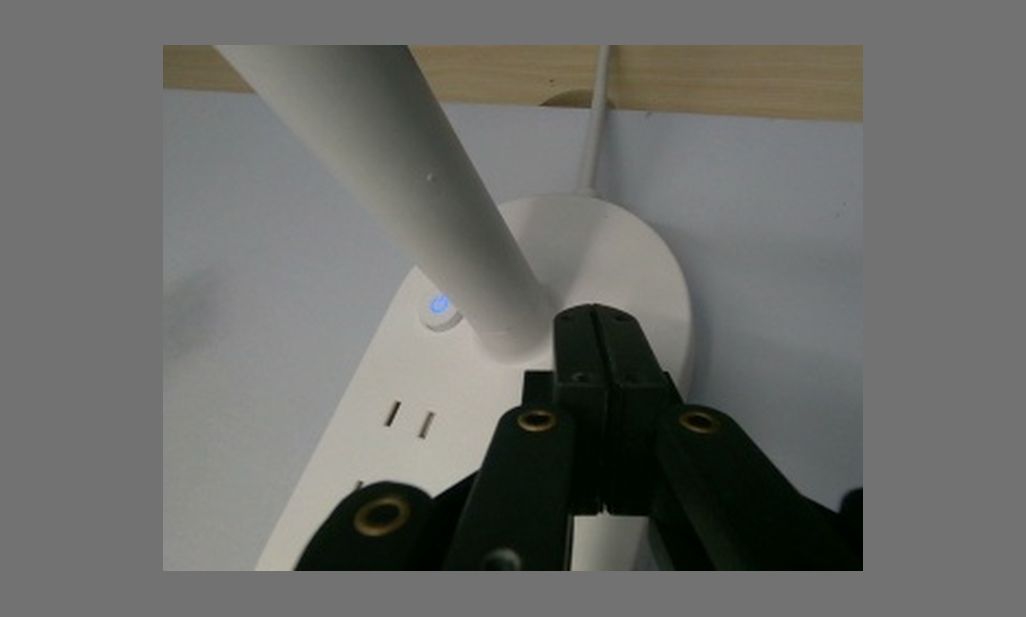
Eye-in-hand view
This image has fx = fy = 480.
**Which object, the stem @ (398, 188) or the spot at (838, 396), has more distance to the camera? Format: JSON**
{"result": "spot at (838, 396)"}

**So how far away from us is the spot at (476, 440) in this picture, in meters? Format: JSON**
{"result_m": 0.122}

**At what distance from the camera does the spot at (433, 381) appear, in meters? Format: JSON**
{"result_m": 0.150}

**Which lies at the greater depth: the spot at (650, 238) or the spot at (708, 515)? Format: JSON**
{"result": "spot at (650, 238)"}

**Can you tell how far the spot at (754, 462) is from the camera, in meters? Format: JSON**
{"result_m": 0.059}

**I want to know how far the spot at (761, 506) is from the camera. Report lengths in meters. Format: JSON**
{"result_m": 0.051}

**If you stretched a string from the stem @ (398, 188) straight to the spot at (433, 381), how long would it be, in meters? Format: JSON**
{"result_m": 0.082}

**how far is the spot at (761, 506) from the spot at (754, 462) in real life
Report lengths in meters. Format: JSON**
{"result_m": 0.008}

